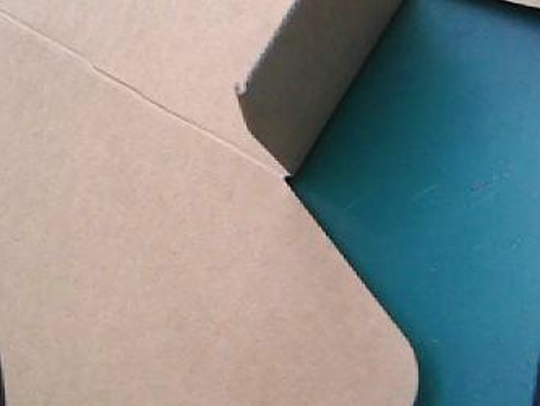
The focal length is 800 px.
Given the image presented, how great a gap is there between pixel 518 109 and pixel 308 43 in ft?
0.262

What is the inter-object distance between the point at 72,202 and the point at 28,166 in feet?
0.142

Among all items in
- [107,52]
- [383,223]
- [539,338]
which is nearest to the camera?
[539,338]

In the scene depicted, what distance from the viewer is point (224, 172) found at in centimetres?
35.3

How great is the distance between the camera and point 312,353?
0.302 metres

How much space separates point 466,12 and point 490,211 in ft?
0.279

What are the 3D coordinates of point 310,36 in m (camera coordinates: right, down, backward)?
(0.015, -0.063, -0.299)

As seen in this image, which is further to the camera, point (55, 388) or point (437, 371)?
point (55, 388)

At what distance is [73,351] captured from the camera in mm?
365

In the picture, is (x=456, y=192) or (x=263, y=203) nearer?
(x=456, y=192)

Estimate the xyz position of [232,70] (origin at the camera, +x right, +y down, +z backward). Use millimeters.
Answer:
(-17, -62, -370)

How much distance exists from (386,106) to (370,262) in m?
0.065

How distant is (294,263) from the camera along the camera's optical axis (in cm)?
31.9

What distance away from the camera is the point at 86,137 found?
40.8 cm

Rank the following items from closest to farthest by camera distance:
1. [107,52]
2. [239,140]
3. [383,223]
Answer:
[383,223] < [239,140] < [107,52]

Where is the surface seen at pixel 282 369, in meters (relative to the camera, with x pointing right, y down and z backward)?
(0.005, 0.063, -0.307)

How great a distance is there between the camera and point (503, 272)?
275 mm

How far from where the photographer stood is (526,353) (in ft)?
0.864

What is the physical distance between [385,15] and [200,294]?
14.0 cm

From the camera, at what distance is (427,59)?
1.046 ft

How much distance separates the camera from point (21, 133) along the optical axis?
0.435 m

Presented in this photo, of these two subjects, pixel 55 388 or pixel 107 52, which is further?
pixel 107 52

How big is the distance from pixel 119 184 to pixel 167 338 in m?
0.085
